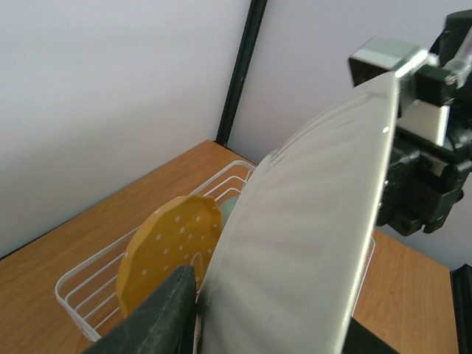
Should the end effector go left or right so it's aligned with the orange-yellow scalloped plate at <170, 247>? left
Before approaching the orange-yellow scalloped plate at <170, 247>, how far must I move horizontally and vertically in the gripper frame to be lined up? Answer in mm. left 88 / down 174
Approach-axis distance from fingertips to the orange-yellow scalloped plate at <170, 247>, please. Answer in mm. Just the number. 238
